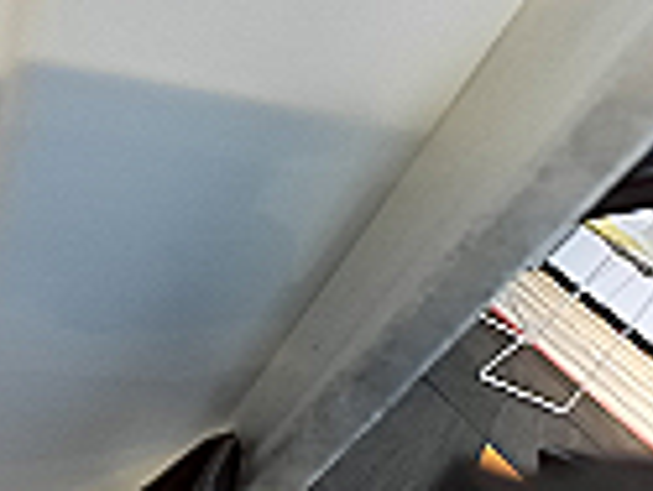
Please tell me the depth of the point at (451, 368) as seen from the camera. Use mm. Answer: 2066 millimetres.
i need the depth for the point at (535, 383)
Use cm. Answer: 230.2 centimetres.
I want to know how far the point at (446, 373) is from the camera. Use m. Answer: 2.011 metres.
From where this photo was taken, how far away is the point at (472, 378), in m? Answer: 2.092 metres.
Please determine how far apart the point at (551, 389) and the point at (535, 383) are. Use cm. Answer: 11.3 centimetres.
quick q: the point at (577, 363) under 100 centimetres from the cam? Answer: Nope.
